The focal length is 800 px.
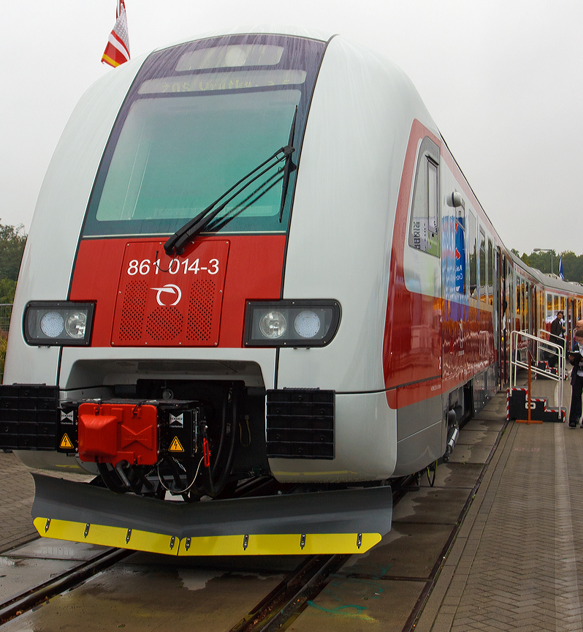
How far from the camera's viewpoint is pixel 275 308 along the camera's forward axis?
452cm

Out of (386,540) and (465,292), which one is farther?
(465,292)

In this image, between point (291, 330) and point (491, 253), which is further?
point (491, 253)

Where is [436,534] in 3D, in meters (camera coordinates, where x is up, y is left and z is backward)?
(-1.68, -1.12, -6.23)

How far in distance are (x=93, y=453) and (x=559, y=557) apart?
3.37 m

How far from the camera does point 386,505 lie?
4659 millimetres

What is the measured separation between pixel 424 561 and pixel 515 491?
2739 millimetres

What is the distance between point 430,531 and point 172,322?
295 centimetres

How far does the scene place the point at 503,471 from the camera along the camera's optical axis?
9018mm

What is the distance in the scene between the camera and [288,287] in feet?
14.9

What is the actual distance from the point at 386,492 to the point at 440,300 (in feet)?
6.76

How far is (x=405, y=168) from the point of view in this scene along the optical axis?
16.9 ft

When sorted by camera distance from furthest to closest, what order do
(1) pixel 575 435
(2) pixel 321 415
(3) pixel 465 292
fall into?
1. (1) pixel 575 435
2. (3) pixel 465 292
3. (2) pixel 321 415

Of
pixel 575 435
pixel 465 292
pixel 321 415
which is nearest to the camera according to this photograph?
pixel 321 415

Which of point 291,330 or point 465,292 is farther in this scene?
point 465,292

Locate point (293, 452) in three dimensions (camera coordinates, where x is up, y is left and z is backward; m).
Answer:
(-0.74, -0.01, -4.38)

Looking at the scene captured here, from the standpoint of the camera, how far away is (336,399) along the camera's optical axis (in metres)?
4.37

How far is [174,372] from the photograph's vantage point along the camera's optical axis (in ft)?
15.8

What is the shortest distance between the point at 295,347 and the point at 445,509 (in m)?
3.33

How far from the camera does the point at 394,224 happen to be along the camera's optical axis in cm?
487

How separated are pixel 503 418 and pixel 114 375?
35.0 ft

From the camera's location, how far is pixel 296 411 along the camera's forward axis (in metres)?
4.36

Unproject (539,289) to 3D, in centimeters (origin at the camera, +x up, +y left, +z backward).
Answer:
(85, -784, -2532)
